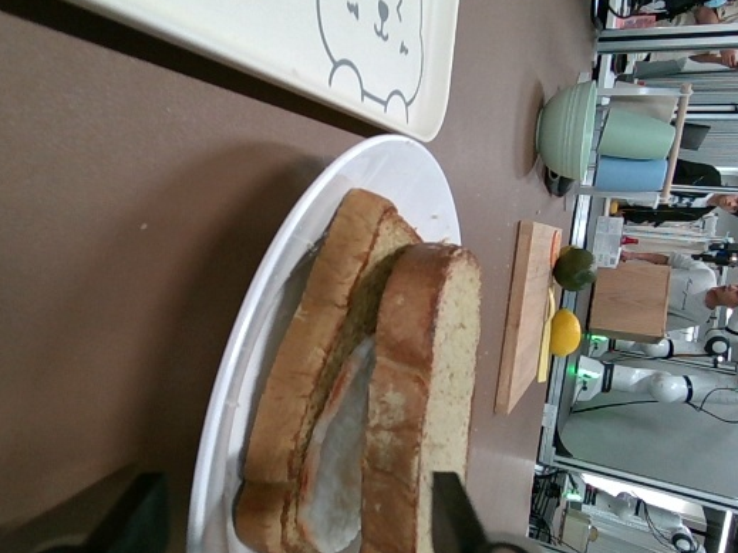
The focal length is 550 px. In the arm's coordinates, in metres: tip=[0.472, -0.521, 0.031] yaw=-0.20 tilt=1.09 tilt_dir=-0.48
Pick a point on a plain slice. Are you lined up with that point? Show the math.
Plain slice: pixel (417, 420)
Where the gripper would land, going straight down: (230, 466)
Offset right in the picture ≈ 0.023 m
Offset up in the picture ≈ 0.020 m
Picture right, in the arm's axes = (cos(yaw), sin(yaw)) = (cos(-0.20), sin(-0.20)) = (0.980, -0.199)
Picture up, in the arm's axes = (-sin(yaw), cos(yaw)) = (0.199, 0.980)
Move = offset right × picture right + offset up × picture up = 0.023 × (0.980, -0.199) + 0.020 × (0.199, 0.980) = (0.027, 0.015) m
Target = tip + move = (0.472, -0.521) + (0.027, 0.015) = (0.499, -0.506) m
Distance to move = √(0.027² + 0.015²) = 0.031 m
Lined up (within 0.02 m)? 0.031 ≥ 0.02, so no
